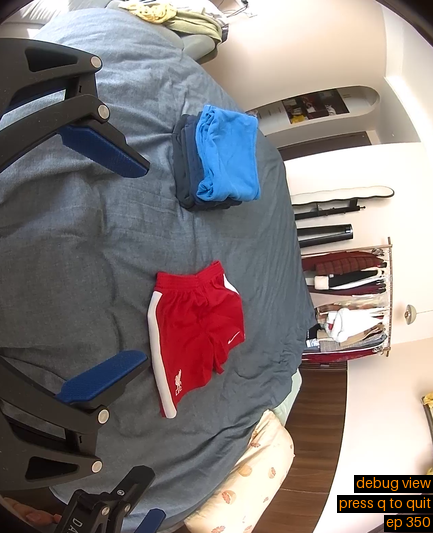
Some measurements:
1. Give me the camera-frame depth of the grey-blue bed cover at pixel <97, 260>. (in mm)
Approximately 269 millimetres.
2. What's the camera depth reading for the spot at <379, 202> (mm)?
Approximately 1488 millimetres.
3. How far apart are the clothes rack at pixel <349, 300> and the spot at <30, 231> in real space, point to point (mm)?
Approximately 1822 millimetres.
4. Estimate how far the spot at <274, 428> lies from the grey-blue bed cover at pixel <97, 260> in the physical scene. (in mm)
Approximately 879 millimetres.
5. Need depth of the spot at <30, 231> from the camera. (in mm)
Approximately 177 millimetres.
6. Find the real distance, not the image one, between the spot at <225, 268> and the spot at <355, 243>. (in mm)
Approximately 1657 millimetres.
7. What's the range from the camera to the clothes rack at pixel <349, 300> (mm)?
Approximately 1420 millimetres.
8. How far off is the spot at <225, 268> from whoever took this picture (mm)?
Approximately 604 millimetres.
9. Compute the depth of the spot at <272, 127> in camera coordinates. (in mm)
Approximately 2974 millimetres.
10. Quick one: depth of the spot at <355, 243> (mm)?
Approximately 1641 millimetres.
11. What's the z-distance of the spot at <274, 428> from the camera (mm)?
Approximately 649 millimetres.
